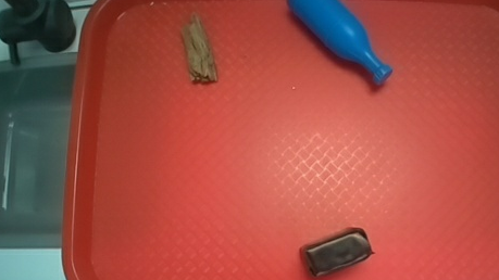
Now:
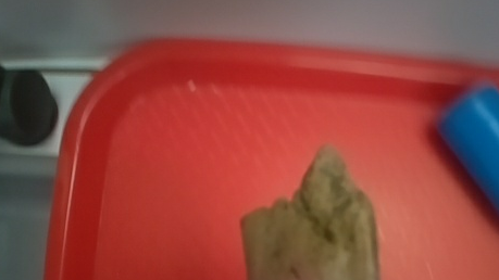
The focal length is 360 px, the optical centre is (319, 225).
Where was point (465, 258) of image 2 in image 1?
[316, 80]
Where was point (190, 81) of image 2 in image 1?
[151, 2]
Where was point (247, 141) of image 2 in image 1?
[183, 29]
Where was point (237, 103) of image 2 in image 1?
[177, 9]
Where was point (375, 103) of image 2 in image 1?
[256, 0]
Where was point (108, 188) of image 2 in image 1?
[107, 63]
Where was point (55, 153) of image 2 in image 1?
[76, 51]
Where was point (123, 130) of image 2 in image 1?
[114, 31]
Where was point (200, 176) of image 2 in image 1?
[158, 50]
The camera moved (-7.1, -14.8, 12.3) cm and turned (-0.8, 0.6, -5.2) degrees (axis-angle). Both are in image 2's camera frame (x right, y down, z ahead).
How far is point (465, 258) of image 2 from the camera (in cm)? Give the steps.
In image 1: (316, 80)
Lens distortion: small
Corrected for the turn = (316, 80) rotated by (0.8, -0.6, 5.2) degrees = (326, 74)
Shift in y = 74 - 258 = -184 px
Pixels from centre = 74 - 225 = -151 px
Depth = (focal length * move down - pixels from centre * move ahead) / shift = (360 * (-14.8) - (-151) * 12.3) / (-184) = (-5328 - (-1857.3)) / (-184) = -3470.7 / (-184) = 18.9 cm
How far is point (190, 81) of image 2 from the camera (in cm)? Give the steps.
In image 1: (151, 2)
Lens distortion: too large to triangulate
Estimated depth ~ 18.3 cm
